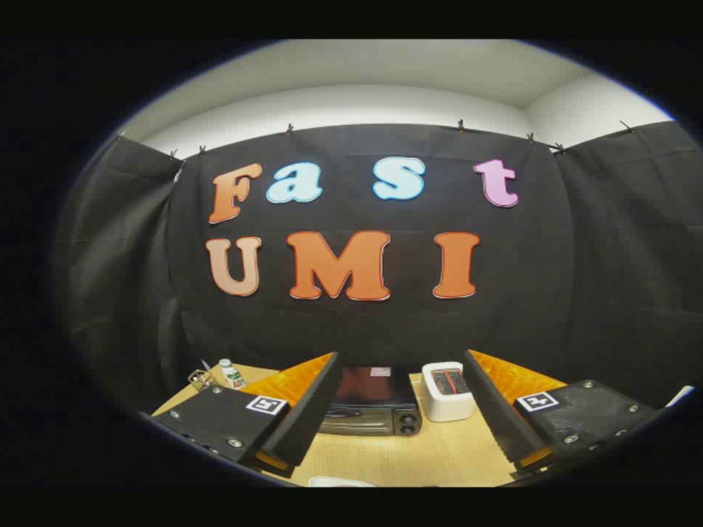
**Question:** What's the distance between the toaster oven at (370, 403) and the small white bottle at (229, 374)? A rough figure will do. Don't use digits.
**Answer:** forty-nine centimetres

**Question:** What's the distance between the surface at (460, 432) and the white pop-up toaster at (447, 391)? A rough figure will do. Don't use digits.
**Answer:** seventeen centimetres

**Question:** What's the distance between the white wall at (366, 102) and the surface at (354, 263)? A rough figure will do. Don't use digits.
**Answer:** one hundred eleven centimetres

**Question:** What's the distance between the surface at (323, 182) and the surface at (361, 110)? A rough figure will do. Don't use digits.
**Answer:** sixty-seven centimetres

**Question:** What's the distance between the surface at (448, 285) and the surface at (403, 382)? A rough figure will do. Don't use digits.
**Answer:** forty-eight centimetres

